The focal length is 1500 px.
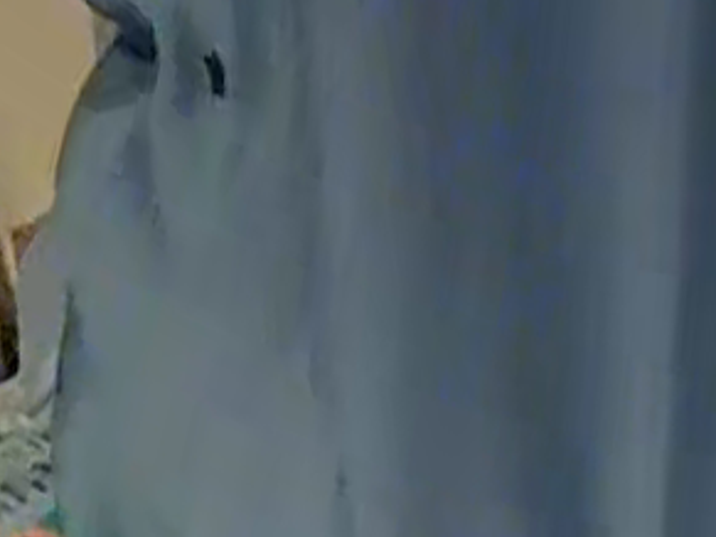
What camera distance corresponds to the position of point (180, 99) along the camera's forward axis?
2.464 ft

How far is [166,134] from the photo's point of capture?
0.760 m

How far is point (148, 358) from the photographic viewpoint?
2.586 ft

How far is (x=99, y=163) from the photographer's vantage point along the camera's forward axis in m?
0.807

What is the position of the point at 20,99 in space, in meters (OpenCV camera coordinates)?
(-0.227, -0.113, 1.018)

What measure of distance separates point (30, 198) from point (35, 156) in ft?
0.131

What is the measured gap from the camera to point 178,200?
75.9 centimetres

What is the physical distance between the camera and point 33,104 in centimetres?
102.0

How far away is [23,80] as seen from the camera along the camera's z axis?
1.009 metres

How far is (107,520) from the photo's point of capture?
827 millimetres

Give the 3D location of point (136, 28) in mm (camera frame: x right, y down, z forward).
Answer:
(-115, -124, 786)

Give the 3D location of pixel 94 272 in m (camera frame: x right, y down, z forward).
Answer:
(-0.142, 0.002, 0.810)

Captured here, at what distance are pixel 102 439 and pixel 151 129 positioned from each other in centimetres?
17.7

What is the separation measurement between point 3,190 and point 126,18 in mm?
328

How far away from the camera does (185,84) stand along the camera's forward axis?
75.3 centimetres

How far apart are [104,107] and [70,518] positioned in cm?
23.4

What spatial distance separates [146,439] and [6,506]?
178 millimetres

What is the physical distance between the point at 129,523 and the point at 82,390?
3.06 inches
